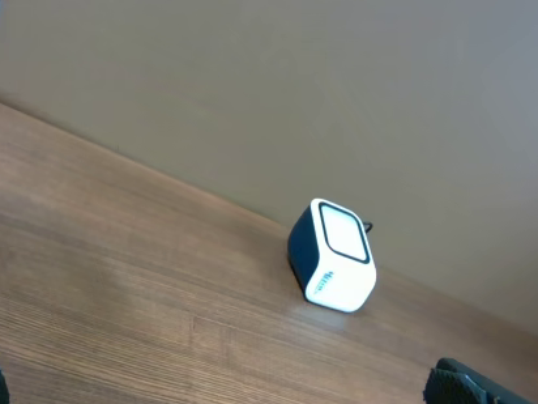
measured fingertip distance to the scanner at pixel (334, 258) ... 42.1 centimetres
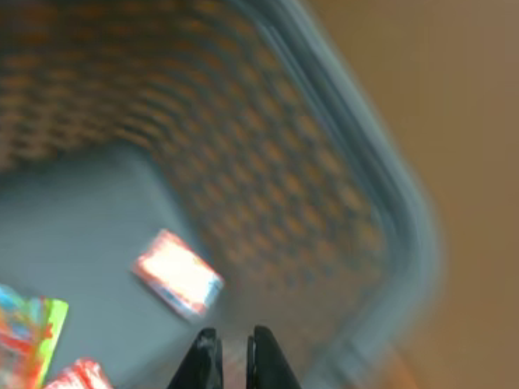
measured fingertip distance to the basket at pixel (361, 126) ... 27.0 centimetres
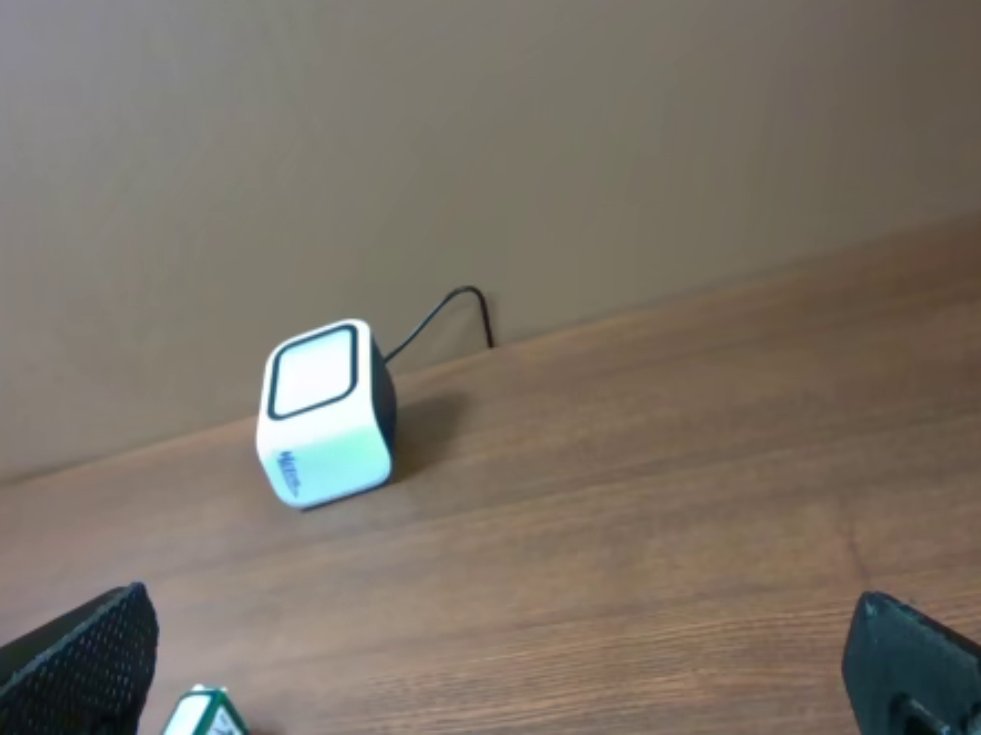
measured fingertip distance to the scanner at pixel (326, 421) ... 41.3 centimetres
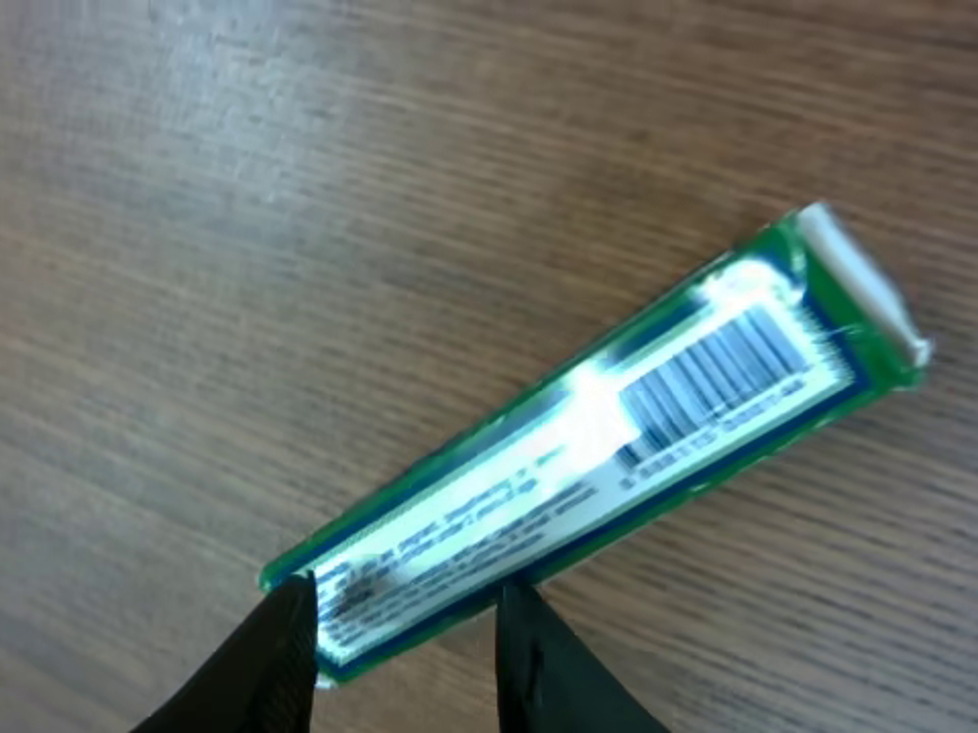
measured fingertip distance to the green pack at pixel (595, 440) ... 3.7 centimetres
